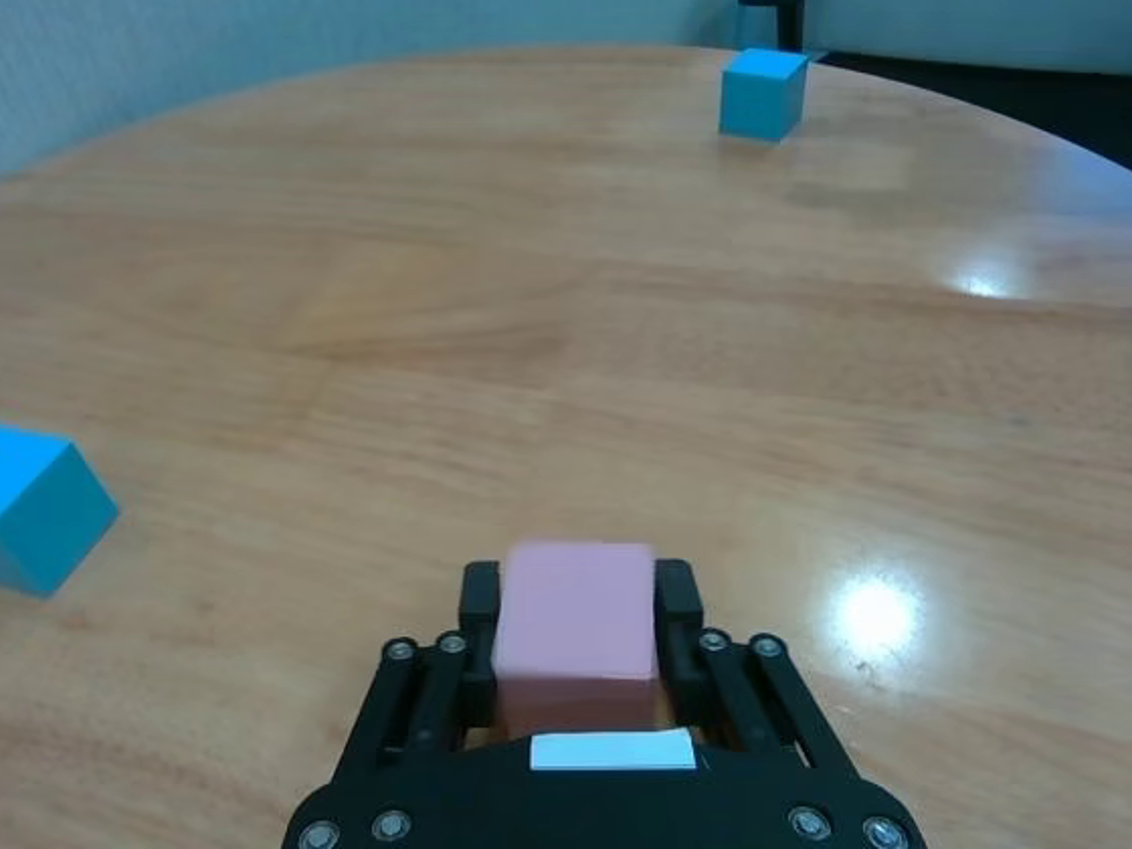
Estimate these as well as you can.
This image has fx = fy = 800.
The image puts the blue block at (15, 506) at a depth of 194 millimetres.
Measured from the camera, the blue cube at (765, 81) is 348 millimetres away.
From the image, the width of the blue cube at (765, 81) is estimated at 38 millimetres.
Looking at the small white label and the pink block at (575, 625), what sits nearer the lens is the small white label.
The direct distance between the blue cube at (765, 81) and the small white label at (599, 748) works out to 315 millimetres.
